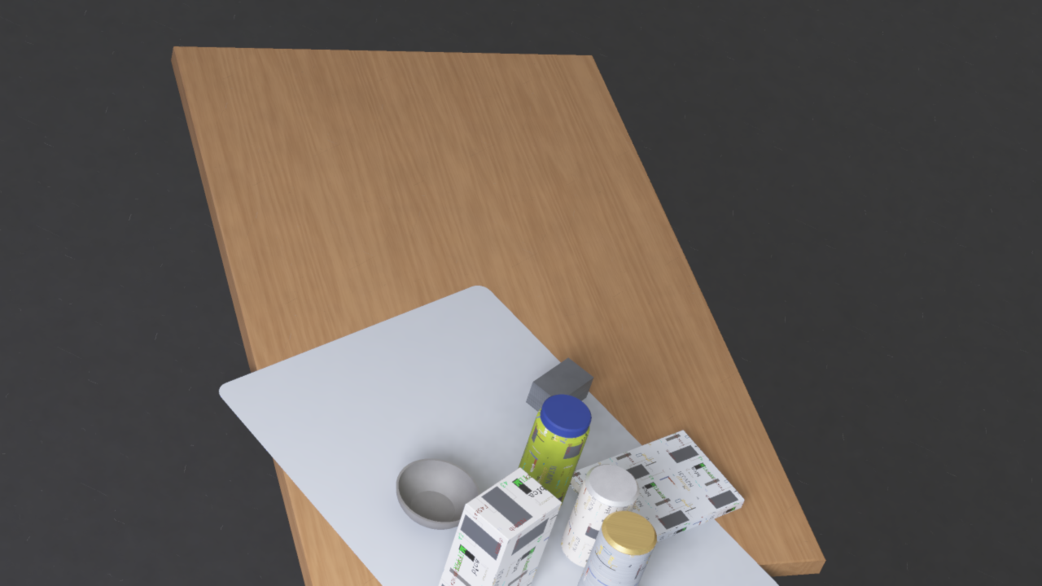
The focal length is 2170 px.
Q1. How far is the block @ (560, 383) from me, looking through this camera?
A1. about 2.77 m

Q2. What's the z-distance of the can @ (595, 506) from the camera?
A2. about 2.53 m

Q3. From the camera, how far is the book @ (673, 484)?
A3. about 2.72 m

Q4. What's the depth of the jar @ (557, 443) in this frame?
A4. about 2.56 m

